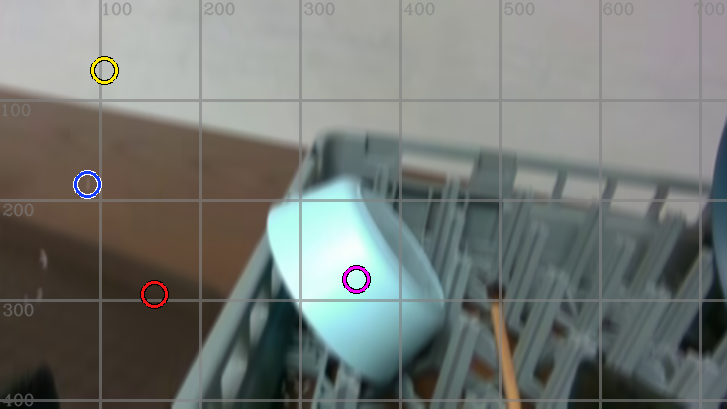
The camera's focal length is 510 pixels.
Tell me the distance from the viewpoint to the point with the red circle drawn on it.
36 cm.

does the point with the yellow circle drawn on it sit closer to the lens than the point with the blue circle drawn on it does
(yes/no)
No.

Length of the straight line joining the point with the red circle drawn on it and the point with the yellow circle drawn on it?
46 cm.

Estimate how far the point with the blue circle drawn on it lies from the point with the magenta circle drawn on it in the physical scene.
39 cm.

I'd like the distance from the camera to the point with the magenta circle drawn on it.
24 cm.

